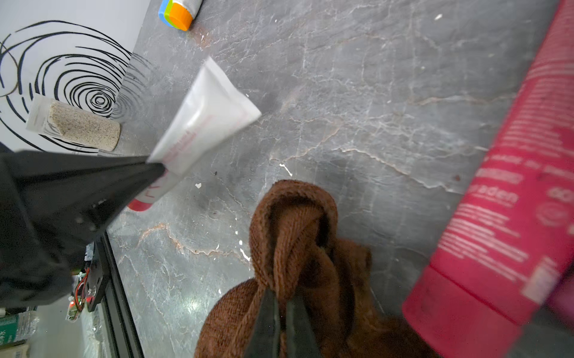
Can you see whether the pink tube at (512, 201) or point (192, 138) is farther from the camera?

point (192, 138)

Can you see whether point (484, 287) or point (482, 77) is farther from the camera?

point (482, 77)

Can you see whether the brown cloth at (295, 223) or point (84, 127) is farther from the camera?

point (84, 127)

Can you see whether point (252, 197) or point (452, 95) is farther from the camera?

point (252, 197)

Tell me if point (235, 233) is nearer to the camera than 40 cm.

yes

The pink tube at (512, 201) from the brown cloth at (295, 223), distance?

7.6 cm

